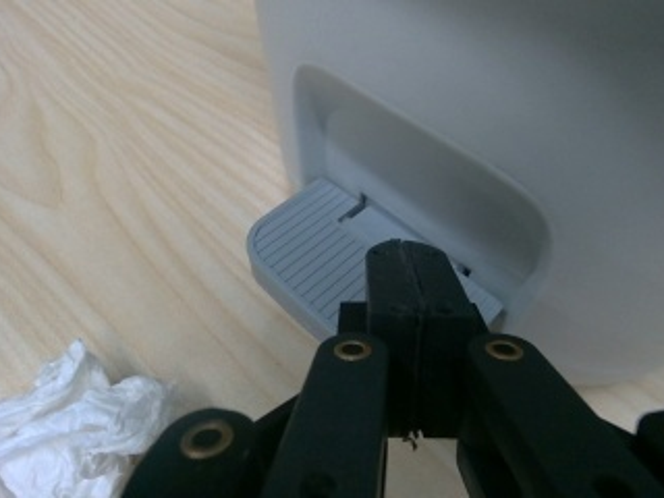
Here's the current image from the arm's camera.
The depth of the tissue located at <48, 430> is 4.2 inches.
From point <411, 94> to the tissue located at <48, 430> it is 4.2 inches.
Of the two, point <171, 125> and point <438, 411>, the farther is point <171, 125>.
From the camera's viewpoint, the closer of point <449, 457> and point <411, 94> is point <411, 94>.
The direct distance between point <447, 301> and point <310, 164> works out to 3.0 inches.
